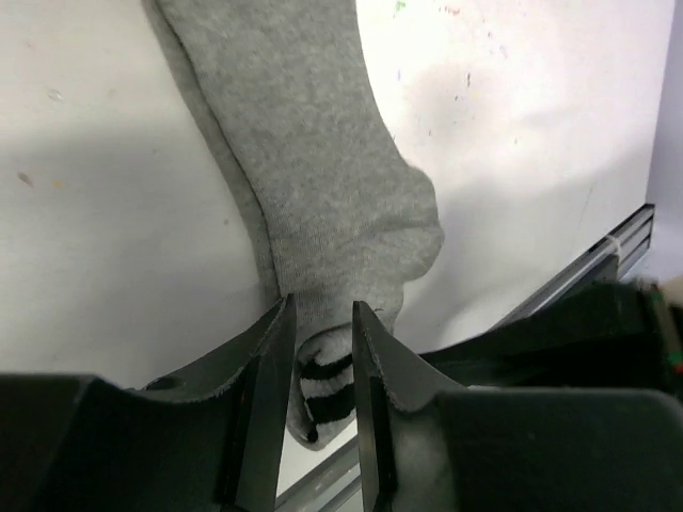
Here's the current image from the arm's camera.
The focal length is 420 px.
- Quick one: the spot at (x=578, y=162) or the spot at (x=369, y=373), which is farther out from the camera?
- The spot at (x=578, y=162).
- How far is the spot at (x=372, y=172) from where the picture was taken?
- ~18.8 centimeters.
- Are the camera and the spot at (x=580, y=274) separated by more than 100 centimeters? Answer yes or no.
- No.
- Judging from the image, how far is the spot at (x=580, y=274) from the spot at (x=369, y=373)?
- ~43.1 centimeters.
- What's the straight distance from the spot at (x=264, y=459) over to the spot at (x=25, y=288)?
- ~8.4 centimeters.
- Which is nearer in depth, the spot at (x=264, y=459) or the spot at (x=25, y=288)?
- The spot at (x=264, y=459).
- Guess how far the spot at (x=295, y=78) is from the lens.
- ~15.4 centimeters.
